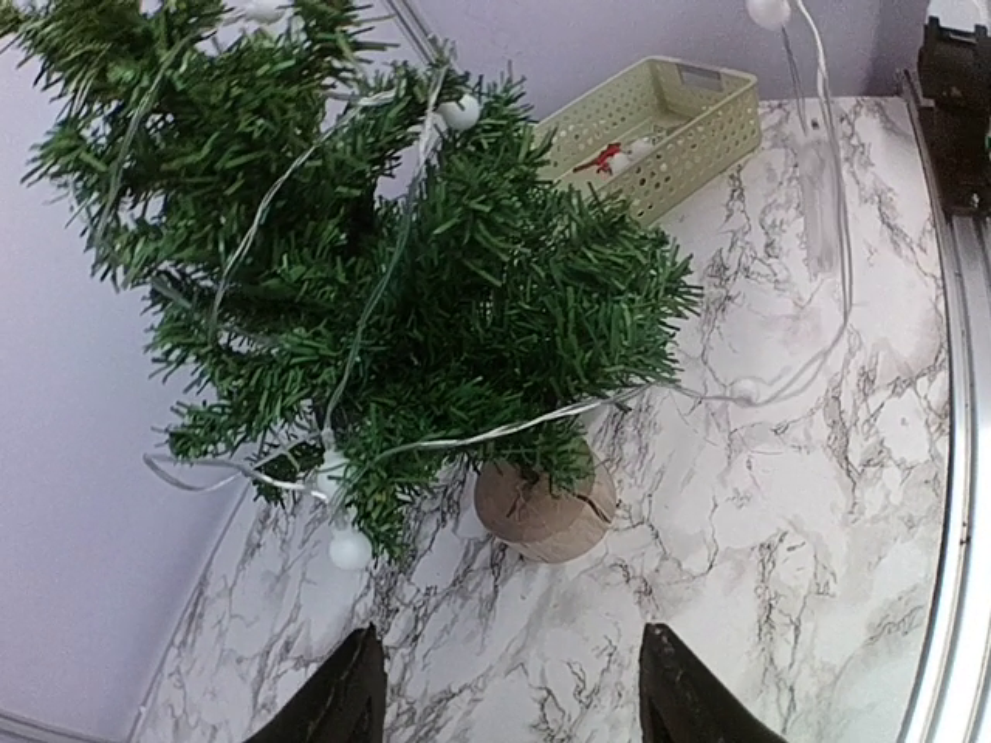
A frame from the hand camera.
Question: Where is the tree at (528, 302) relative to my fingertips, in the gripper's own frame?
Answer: 0.8 centimeters right; 2.7 centimeters up; 14.7 centimeters forward

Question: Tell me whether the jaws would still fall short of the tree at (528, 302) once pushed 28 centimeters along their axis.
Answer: no

